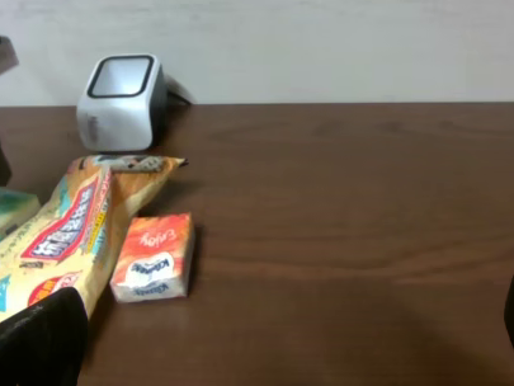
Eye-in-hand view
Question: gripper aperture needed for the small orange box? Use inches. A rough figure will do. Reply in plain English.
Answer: About 2 inches, judging by the image.

